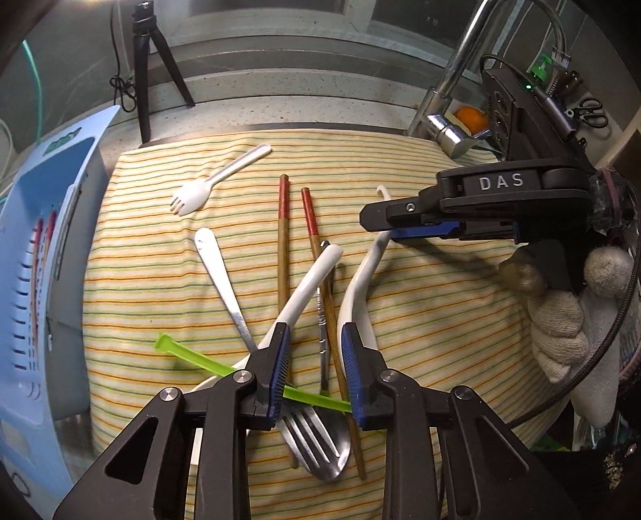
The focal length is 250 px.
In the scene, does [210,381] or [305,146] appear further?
[305,146]

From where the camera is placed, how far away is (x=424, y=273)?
184mm

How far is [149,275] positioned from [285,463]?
158 mm

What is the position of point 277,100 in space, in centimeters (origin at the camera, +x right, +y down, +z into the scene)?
(-6.2, -26.3, 32.5)

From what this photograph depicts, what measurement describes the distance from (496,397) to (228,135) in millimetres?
349

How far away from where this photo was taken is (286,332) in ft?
0.353

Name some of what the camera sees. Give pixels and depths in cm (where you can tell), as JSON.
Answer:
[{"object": "blue slotted utensil holder", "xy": [36, 260]}, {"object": "orange", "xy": [473, 116], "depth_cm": 35.3}, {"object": "metal fork", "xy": [313, 436], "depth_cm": 11.5}, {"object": "white ceramic spoon", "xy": [317, 276], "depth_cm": 14.8}, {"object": "white plastic spork", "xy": [195, 193], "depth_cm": 18.1}, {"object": "metal spoon", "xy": [224, 280], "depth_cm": 15.8}]

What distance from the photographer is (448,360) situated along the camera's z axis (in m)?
0.156

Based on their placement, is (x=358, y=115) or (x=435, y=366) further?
(x=358, y=115)

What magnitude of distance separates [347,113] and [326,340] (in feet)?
1.128

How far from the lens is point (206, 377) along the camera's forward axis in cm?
13.1

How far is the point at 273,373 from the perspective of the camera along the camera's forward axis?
0.079m

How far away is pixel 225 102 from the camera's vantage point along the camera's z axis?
0.309 metres

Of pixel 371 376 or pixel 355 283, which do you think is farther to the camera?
pixel 355 283

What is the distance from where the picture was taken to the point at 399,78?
330 mm

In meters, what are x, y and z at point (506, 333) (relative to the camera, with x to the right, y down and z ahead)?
(0.173, 0.061, 0.168)

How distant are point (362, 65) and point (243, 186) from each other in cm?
32.1

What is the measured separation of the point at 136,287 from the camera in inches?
5.70
